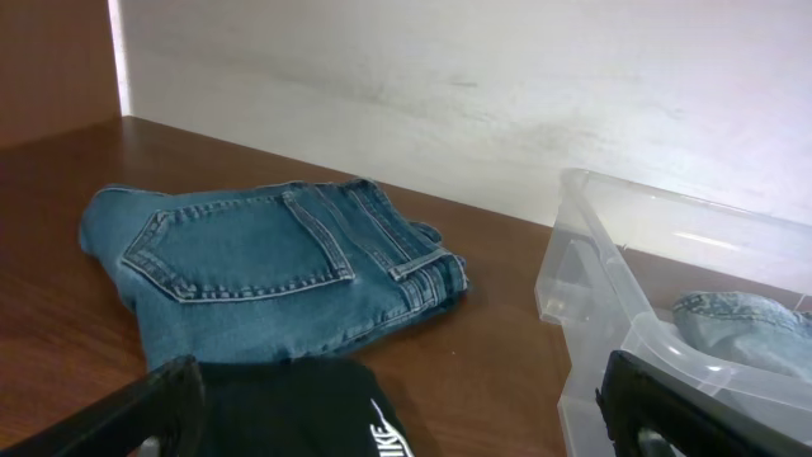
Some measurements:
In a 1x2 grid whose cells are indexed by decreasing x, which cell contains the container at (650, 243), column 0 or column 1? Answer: column 0
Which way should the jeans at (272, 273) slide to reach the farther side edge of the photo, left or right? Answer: right
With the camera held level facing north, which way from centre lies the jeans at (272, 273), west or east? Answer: west
